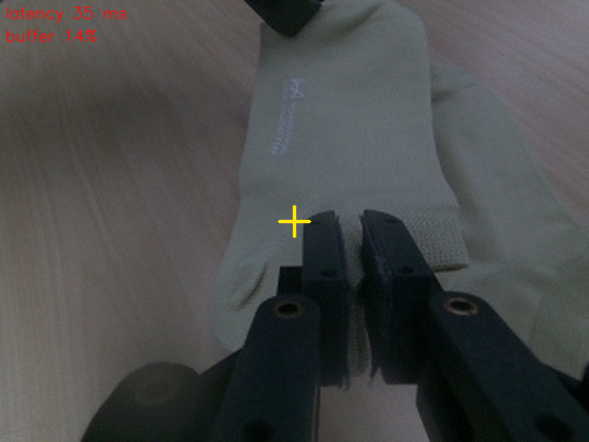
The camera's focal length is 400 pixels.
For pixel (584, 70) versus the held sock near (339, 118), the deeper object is pixel (584, 70).
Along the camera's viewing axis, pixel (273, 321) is seven centimetres out.
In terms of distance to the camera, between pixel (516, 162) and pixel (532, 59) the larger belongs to pixel (532, 59).
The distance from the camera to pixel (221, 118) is twenty-five centimetres.
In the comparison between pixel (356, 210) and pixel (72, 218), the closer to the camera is pixel (356, 210).
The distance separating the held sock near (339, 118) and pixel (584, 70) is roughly eighteen centimetres.
